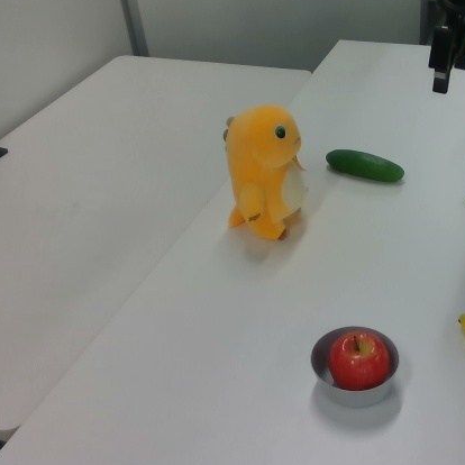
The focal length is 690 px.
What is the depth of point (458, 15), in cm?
94.8
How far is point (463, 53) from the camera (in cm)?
106.0
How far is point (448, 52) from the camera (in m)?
0.948
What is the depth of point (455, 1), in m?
0.939
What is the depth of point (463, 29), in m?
0.974
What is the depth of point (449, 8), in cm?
94.9
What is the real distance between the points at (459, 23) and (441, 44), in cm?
3.8
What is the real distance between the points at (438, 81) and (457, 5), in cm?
10.9
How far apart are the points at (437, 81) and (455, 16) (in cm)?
9.4
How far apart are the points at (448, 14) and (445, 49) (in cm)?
5.2
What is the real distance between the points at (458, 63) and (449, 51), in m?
0.130
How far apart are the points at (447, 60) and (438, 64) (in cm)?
1.5
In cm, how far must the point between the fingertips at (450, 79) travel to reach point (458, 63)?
4.4
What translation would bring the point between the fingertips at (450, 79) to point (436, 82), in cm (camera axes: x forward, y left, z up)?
-4.8, 3.2, -1.5
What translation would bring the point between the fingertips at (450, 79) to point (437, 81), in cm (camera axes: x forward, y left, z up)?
-5.0, 3.1, -1.4
